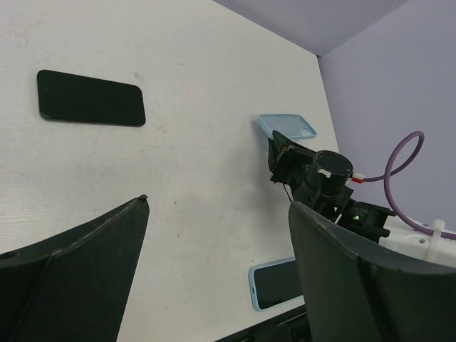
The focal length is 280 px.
What's the physical length of the phone at 68,97?
0.145 m
As seen in the photo, which lies farther from the camera: the phone at 68,97 or the light blue case at 292,125?
the light blue case
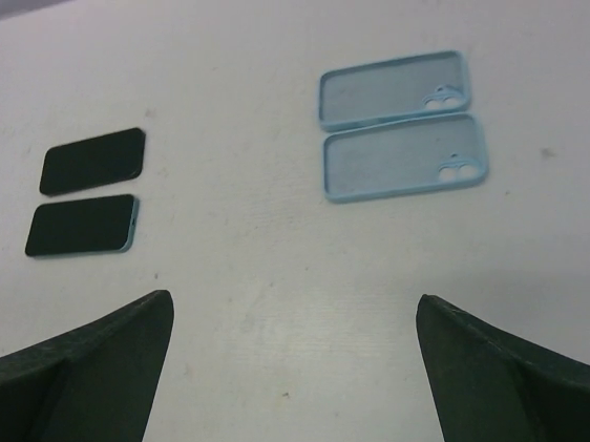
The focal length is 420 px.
What's the physical length of the blue case at 426,84?
0.151 m
As seen in the photo, which lies farther from the camera: the phone at 105,160 or the blue case at 426,84?
the phone
